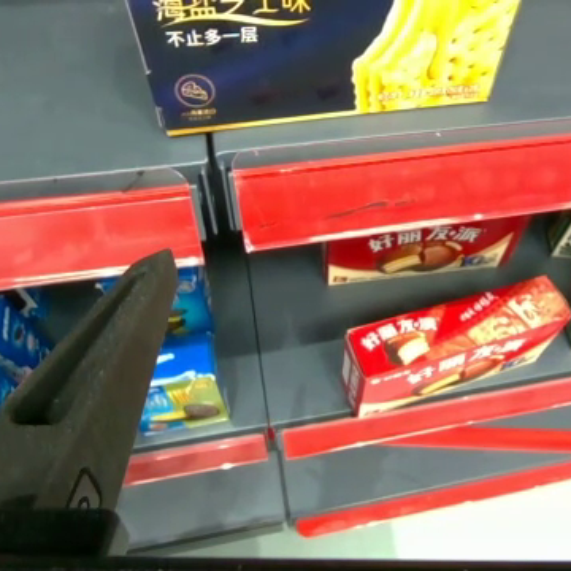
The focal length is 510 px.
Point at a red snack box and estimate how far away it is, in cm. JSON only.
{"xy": [454, 343], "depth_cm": 51.6}
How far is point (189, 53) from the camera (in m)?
0.208
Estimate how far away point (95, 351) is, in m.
0.088
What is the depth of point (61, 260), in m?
0.242
